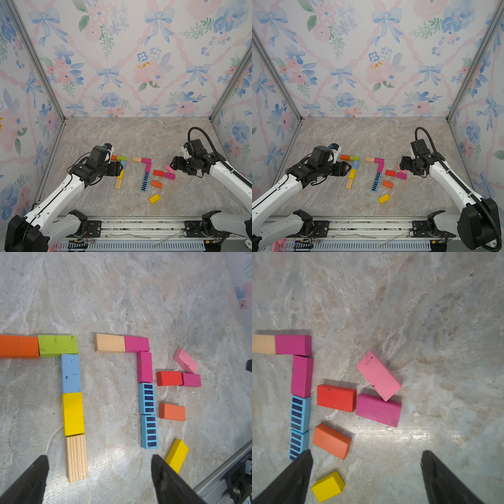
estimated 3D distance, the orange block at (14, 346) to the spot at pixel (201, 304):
0.51 m
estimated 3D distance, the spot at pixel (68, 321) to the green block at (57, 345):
0.06 m
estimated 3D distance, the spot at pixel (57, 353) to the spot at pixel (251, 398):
0.59 m
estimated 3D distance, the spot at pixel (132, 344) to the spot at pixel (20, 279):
0.22 m
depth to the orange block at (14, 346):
0.18 m
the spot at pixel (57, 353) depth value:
0.21 m
